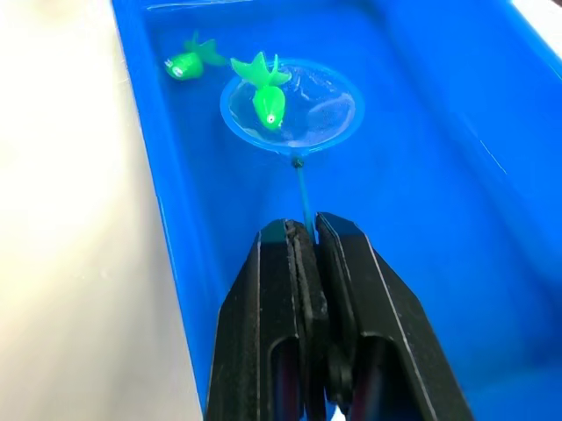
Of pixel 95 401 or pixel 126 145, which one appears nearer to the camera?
pixel 95 401

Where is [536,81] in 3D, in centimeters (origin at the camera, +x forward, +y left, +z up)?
(18.3, -13.7, 6.8)

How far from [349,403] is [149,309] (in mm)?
132

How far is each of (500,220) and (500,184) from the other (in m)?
0.022

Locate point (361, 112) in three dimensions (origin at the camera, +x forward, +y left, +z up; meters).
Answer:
(0.184, -0.043, 0.051)

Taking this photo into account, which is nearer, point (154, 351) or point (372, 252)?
point (372, 252)

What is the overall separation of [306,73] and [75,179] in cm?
14.3

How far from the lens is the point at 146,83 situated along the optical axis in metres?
0.161

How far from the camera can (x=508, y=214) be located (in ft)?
0.661

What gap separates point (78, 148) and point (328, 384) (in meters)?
0.204

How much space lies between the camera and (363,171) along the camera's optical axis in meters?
0.199

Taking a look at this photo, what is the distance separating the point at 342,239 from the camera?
0.073 m

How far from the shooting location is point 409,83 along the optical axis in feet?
0.783

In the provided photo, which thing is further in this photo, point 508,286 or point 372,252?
point 508,286

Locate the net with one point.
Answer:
(292, 106)

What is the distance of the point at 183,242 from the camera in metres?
0.120

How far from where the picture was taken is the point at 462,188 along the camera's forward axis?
205mm

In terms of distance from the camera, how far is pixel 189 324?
0.101 m
